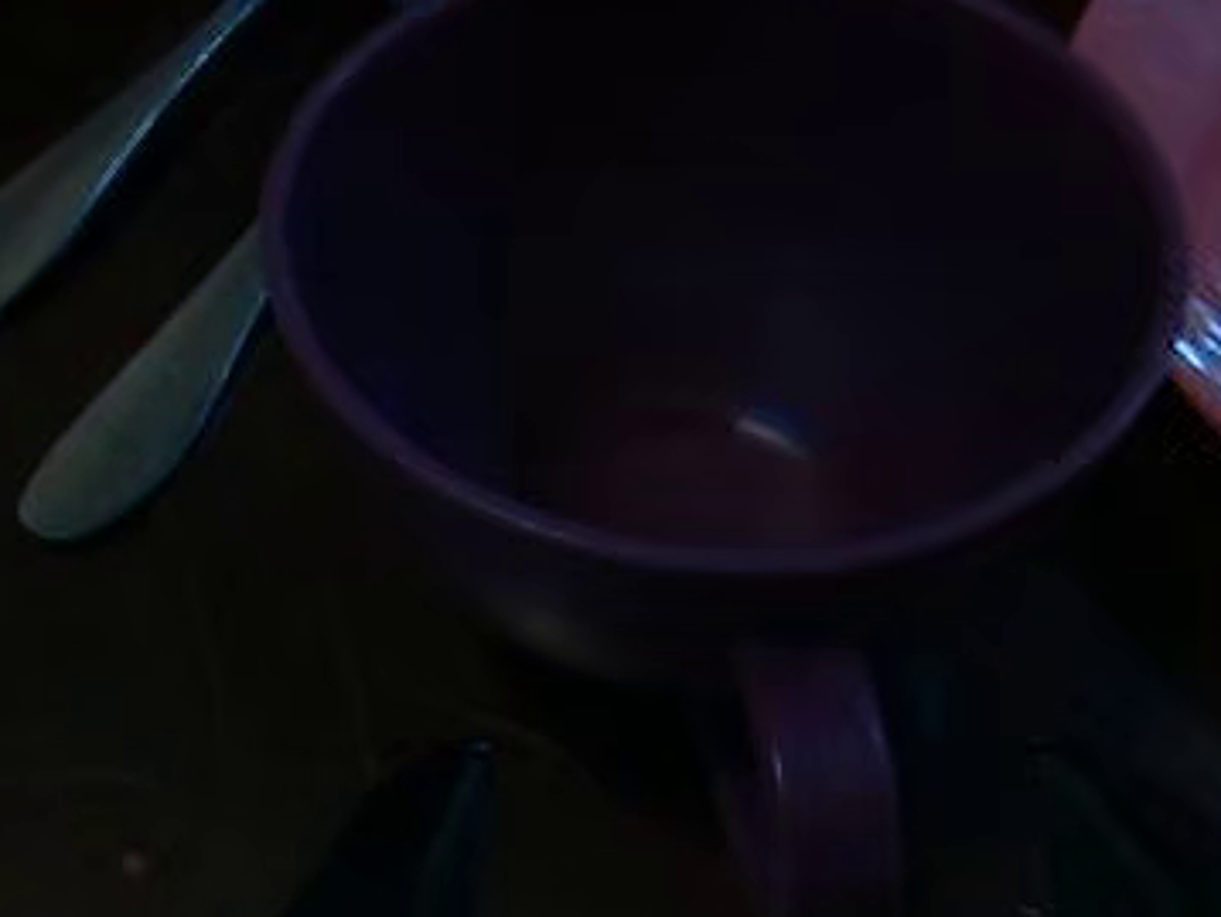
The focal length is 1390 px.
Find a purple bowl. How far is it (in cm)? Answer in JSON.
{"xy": [741, 339], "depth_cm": 20.3}
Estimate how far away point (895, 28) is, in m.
0.169
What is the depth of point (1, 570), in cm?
19.6
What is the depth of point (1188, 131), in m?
0.228
